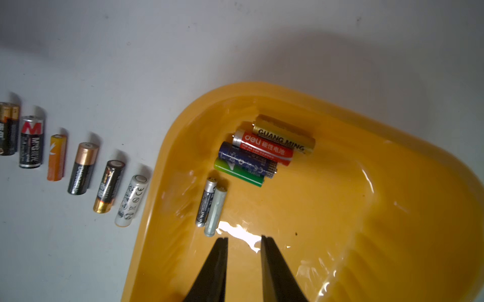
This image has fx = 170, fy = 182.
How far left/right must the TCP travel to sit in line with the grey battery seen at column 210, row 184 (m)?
Left by 0.027 m

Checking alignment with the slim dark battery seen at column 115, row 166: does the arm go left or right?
Left

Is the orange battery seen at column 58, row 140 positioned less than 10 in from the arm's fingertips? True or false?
True

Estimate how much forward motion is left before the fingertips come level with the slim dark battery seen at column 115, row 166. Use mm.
69 mm

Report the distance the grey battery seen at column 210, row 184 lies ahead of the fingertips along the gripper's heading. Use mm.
55 mm

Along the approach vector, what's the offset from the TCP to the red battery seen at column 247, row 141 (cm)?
5.9 cm

